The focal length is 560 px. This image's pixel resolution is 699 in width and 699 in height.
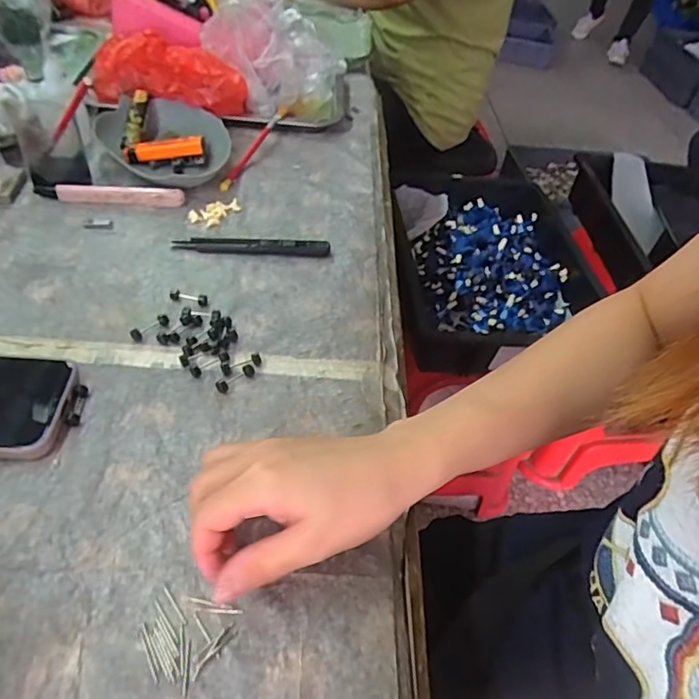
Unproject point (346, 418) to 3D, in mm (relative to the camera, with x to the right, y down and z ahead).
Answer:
(-2, 47, 378)

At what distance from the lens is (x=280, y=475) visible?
265 mm

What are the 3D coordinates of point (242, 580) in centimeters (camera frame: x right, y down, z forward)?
(-5.1, 11.1, 26.6)

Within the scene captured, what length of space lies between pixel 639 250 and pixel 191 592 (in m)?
1.000

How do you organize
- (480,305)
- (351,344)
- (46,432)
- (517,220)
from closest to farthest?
1. (46,432)
2. (351,344)
3. (480,305)
4. (517,220)

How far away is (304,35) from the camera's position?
0.670 m

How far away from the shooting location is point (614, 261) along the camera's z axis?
1.033 meters

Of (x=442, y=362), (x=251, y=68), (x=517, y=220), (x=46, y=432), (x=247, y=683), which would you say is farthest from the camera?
(x=517, y=220)

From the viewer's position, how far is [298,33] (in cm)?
67.0

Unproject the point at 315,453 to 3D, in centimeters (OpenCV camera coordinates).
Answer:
(-1.7, 5.2, 28.0)

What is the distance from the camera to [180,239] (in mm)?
501

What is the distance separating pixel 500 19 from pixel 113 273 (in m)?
0.933

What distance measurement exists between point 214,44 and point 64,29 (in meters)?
0.343

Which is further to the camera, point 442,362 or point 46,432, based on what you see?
point 442,362

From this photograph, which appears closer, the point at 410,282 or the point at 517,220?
the point at 410,282

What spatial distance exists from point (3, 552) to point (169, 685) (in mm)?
117

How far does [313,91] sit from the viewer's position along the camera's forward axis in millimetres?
655

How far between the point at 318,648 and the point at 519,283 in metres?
0.724

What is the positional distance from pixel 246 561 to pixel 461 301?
67.3cm

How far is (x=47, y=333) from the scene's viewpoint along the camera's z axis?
0.407 metres

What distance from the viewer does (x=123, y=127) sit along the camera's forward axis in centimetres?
59.2

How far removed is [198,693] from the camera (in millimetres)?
258

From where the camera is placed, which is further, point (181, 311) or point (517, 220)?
point (517, 220)
